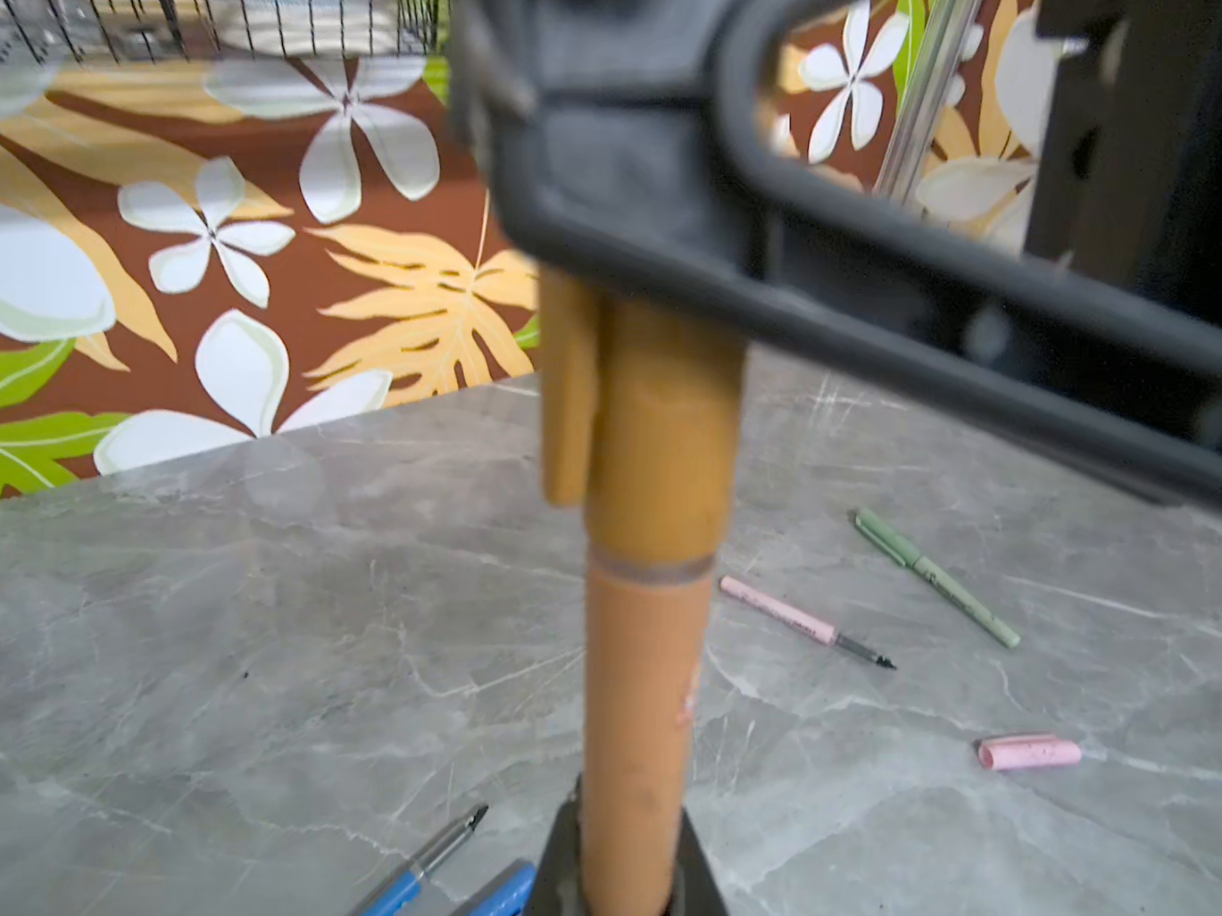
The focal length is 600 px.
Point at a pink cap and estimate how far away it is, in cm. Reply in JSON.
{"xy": [1028, 749], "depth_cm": 35.2}
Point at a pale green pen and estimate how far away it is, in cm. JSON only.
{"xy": [868, 522], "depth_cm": 48.3}
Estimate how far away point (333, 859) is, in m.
0.296
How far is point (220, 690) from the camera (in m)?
0.353
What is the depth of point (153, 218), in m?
0.400
